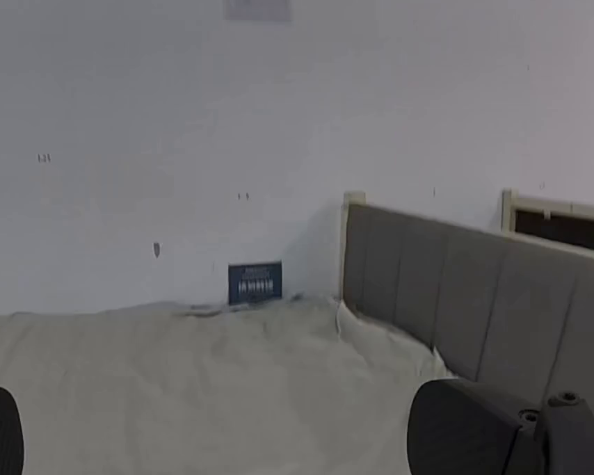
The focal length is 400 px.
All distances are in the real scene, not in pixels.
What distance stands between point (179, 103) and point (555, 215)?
1.482 metres

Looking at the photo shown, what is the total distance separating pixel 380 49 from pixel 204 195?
0.810 m

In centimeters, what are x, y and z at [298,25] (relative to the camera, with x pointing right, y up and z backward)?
(2.5, 69.1, -118.0)

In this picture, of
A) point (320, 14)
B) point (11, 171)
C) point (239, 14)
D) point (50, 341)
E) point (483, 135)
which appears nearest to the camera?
point (50, 341)

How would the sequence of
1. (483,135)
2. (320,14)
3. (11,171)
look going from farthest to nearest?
(483,135)
(320,14)
(11,171)

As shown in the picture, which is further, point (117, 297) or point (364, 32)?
point (364, 32)

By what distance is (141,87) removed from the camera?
104.9 centimetres

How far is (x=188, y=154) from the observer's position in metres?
1.137

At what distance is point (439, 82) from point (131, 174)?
3.859 ft

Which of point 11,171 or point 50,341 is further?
point 11,171

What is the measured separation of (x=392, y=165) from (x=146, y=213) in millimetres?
862

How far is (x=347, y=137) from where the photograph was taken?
130.9 cm

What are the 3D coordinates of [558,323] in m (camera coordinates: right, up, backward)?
(0.403, -0.136, -0.524)

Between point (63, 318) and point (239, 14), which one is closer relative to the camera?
point (63, 318)

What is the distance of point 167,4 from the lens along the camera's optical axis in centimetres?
102.4

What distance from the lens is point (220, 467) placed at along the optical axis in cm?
51.5

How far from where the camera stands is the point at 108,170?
41.70 inches

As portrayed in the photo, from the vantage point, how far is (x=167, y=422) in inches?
23.68

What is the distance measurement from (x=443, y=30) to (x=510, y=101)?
46.4cm

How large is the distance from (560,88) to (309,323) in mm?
1779

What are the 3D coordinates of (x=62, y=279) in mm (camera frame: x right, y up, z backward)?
(-706, -142, -1060)

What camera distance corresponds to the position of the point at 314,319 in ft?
3.519

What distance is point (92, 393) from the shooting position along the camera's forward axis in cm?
64.8
